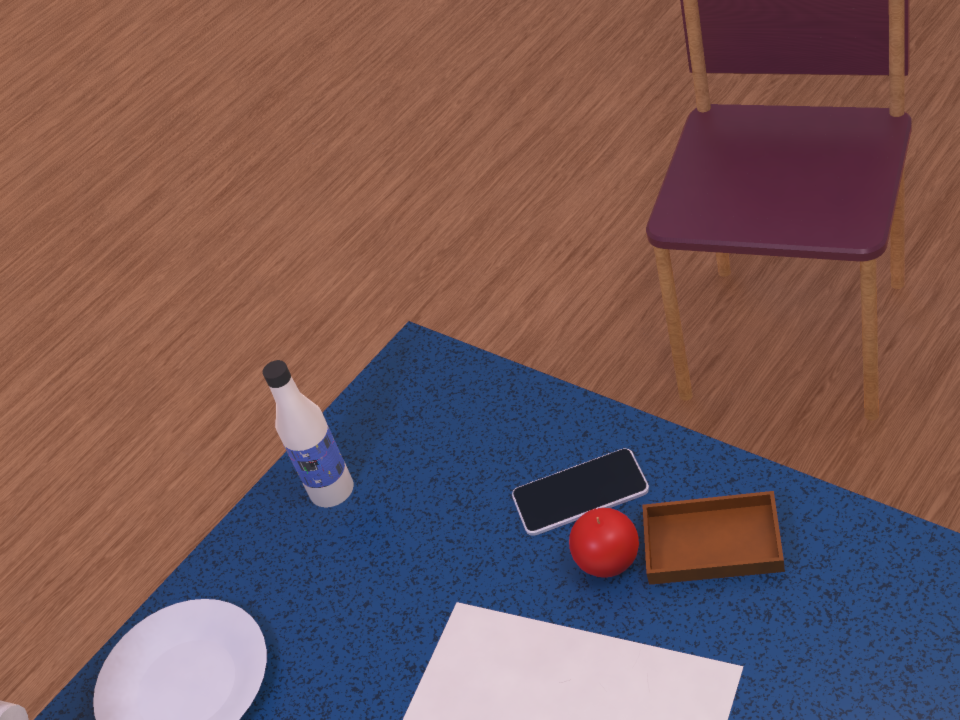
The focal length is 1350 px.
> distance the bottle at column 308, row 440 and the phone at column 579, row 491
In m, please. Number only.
0.34
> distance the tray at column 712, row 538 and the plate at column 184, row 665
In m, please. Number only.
0.65
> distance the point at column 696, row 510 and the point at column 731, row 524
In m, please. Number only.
0.05
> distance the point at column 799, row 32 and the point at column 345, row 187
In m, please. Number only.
1.45
